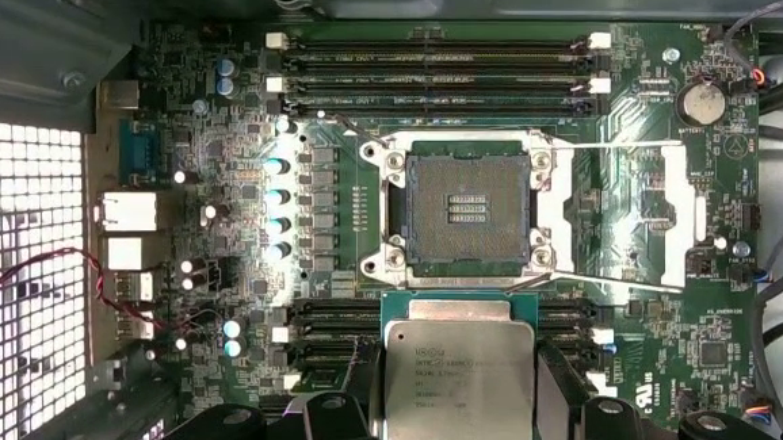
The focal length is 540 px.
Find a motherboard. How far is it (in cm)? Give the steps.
Position in the image: (205, 184)
Endpoints: (103, 217), (757, 226)
Size in the image = √((757 - 103)² + (226 - 217)²) = 654 px
Real size ≈ 30.3 cm
Depth = focal length · real size / size in the image = 540 · 30.3 / 654 = 25.0 cm
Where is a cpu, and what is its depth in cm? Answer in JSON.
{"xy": [459, 385], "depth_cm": 15.1}
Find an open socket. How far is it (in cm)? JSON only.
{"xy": [470, 211], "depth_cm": 25.8}
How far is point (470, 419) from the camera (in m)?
0.15
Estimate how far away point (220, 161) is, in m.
0.26
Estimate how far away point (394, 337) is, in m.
0.15
